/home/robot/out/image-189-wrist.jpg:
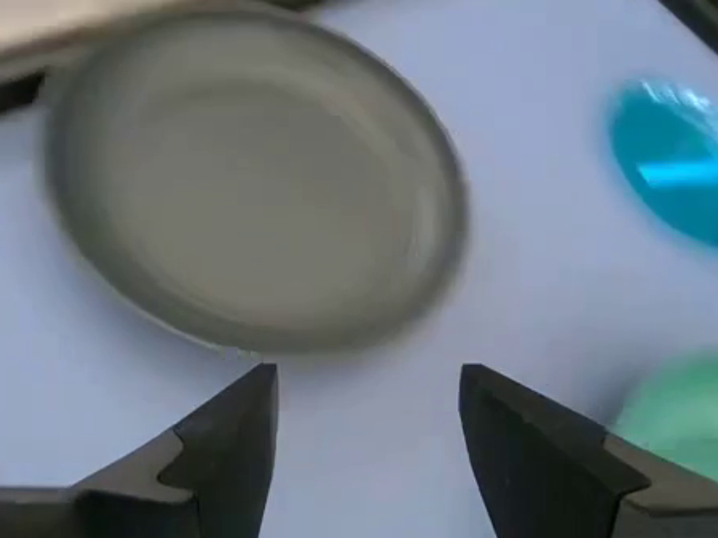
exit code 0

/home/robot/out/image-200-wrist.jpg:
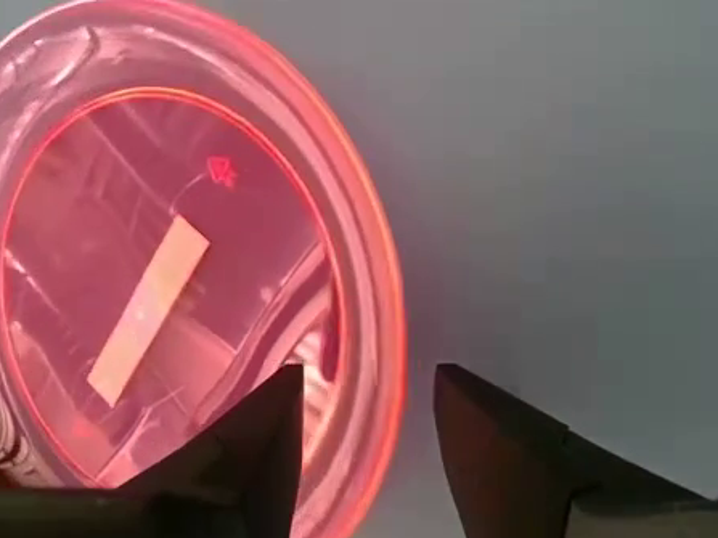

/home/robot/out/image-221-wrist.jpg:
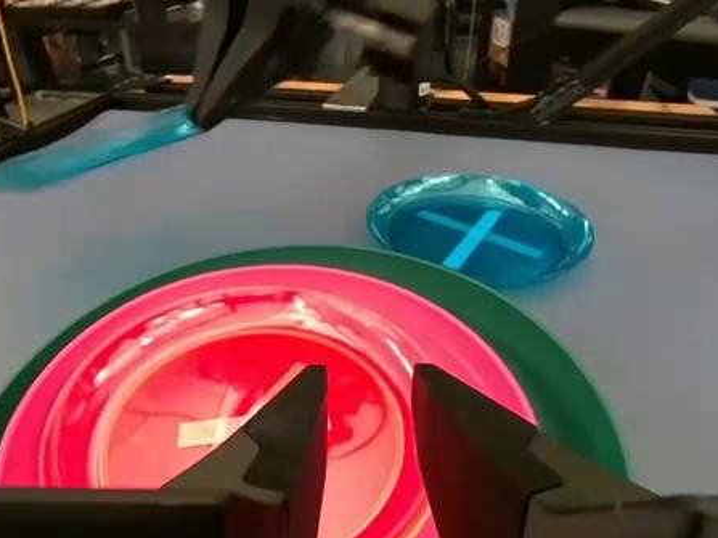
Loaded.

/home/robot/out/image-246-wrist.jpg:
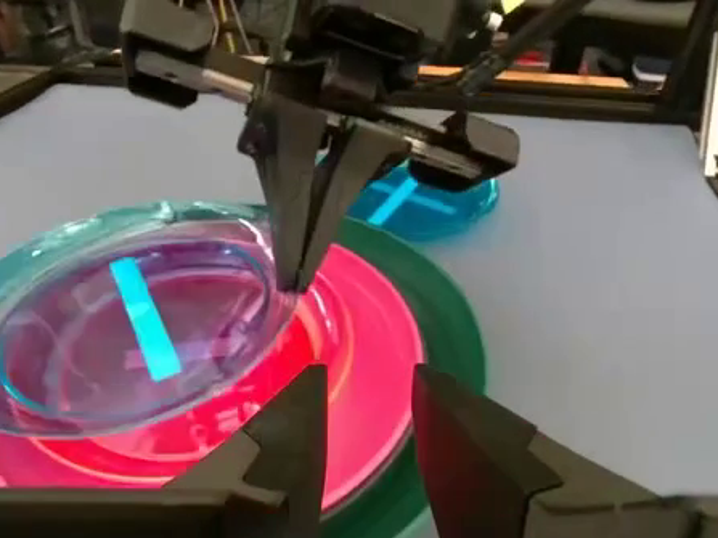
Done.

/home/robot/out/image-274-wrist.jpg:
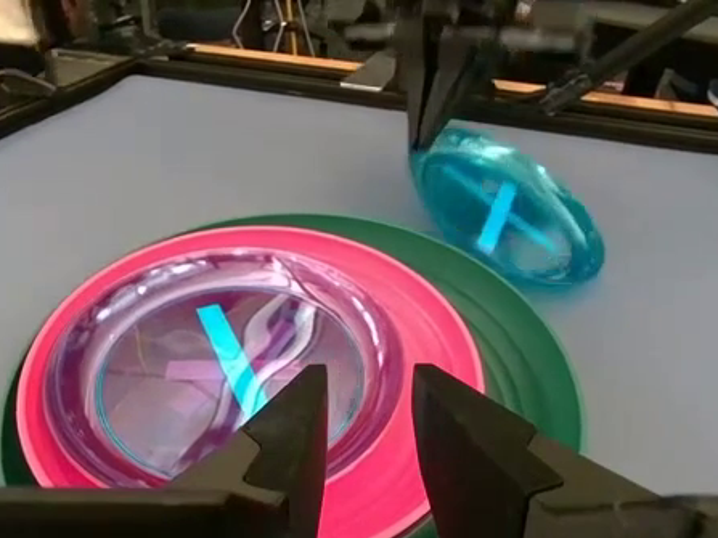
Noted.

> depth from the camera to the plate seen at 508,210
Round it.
33 cm
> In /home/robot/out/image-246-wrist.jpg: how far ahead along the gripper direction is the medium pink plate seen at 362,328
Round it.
12 cm
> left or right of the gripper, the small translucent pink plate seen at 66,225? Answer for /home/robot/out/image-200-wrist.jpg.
Left
